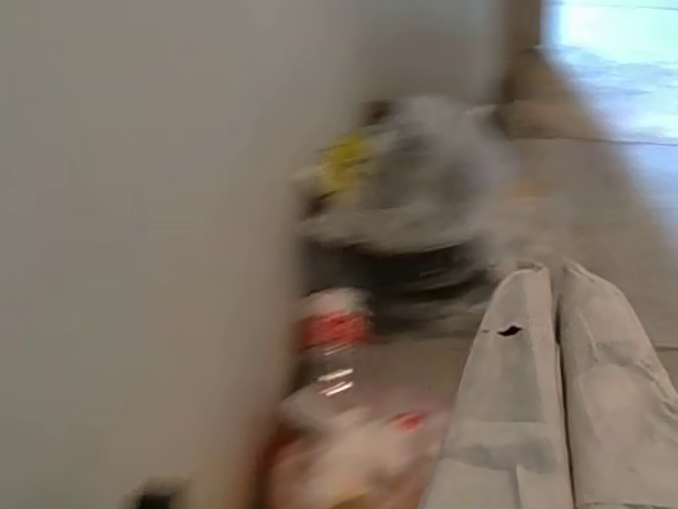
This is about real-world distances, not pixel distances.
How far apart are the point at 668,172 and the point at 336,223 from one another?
1.736 ft

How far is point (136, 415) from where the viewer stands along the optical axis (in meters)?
0.544

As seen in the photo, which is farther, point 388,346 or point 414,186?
point 388,346

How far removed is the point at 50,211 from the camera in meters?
0.445

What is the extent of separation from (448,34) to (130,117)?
68.4 cm

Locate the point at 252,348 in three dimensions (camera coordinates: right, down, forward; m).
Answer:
(-0.075, 0.084, 0.750)

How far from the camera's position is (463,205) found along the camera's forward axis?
827 millimetres

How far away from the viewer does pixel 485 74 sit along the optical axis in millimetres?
1151

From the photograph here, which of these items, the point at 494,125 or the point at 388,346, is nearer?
the point at 388,346

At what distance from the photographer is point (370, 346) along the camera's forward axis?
0.962m

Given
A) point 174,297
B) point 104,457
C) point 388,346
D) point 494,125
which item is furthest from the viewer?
point 494,125

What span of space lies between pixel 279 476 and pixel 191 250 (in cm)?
23.3

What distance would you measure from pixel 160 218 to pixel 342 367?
0.355 m

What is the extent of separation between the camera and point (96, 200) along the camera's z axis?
0.487 metres

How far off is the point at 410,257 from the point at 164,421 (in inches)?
15.11

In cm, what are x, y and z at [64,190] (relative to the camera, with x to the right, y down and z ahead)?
(-13.9, -3.1, 45.7)

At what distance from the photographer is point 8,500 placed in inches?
16.45

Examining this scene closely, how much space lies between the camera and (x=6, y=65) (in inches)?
16.11

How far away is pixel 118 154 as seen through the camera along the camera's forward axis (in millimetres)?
510

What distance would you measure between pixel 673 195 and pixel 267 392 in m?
0.626

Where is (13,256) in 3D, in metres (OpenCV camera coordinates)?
(-0.150, 0.002, 0.416)

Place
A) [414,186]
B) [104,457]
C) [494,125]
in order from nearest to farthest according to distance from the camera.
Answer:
1. [104,457]
2. [414,186]
3. [494,125]
